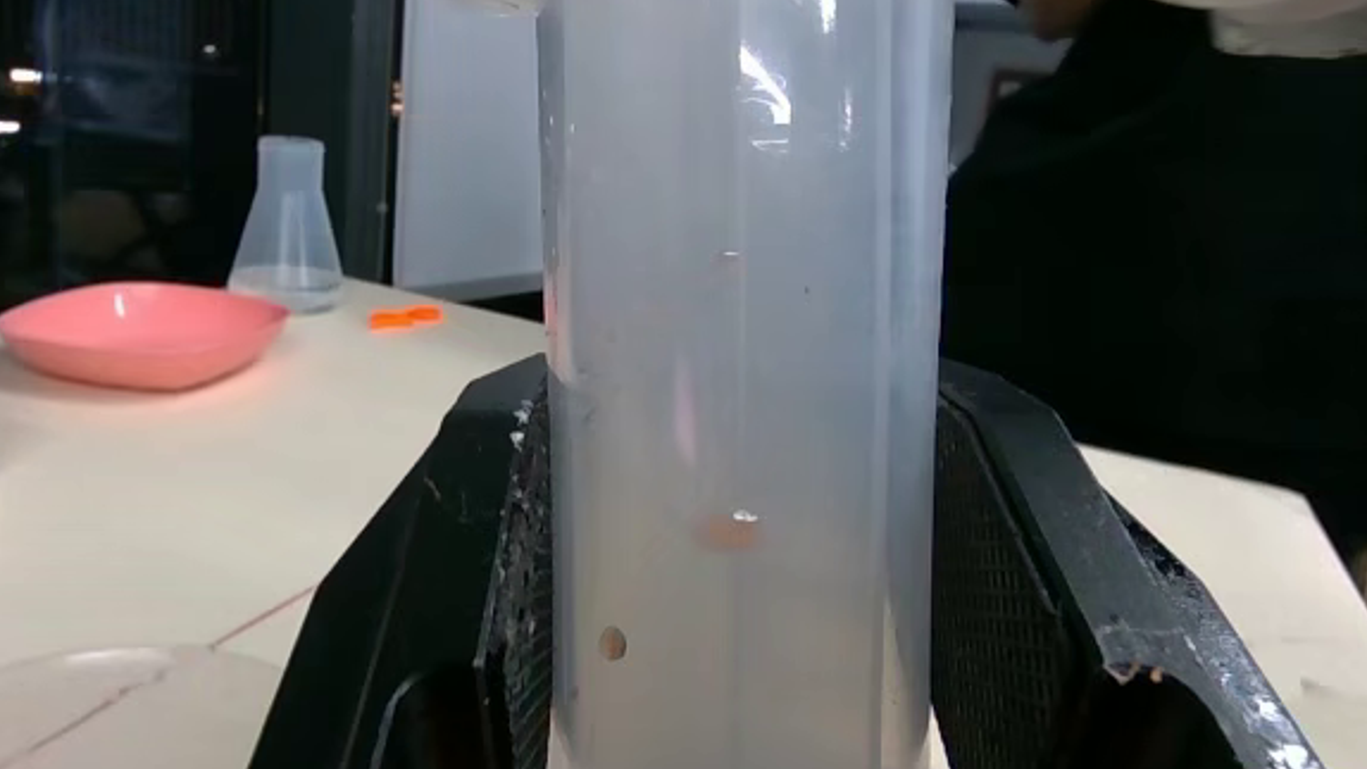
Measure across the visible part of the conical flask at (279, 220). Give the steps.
Real size ≈ 6.7 cm
Endpoints: (248, 214), (332, 232)
Size in the image = √((332 − 248)² + (232 − 214)²) = 86 px
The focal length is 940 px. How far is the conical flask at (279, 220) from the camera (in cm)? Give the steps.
Distance = focal length × real size / size in the image = 940 × 6.7 / 86 = 73.2 cm
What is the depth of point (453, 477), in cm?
7.7
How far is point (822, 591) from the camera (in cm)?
7.6
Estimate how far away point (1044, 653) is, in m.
0.061
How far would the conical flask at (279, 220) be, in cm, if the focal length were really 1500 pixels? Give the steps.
Distance = focal length × real size / size in the image = 1500 × 6.7 / 86 = 116.9 cm
